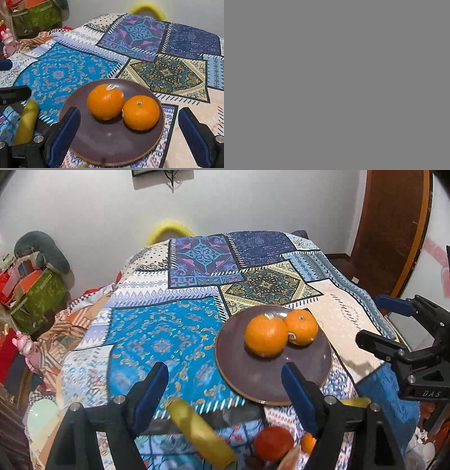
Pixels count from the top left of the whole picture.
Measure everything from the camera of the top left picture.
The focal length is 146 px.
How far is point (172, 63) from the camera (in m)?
0.434
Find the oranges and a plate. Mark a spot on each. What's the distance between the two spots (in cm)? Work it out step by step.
Oranges: at (141, 112), depth ≈ 22.8 cm
Plate: at (109, 152), depth ≈ 20.9 cm
Gap in the image plane ≈ 8.2 cm
Depth gap = 22.8 - 20.9 = 1.9 cm
Straight-line distance = sqrt(gap in the image plane^2 + depth gap^2) = sqrt(8.2^2 + 1.9^2) = 8.4 cm
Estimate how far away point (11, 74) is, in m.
0.315
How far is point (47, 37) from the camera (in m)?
0.871
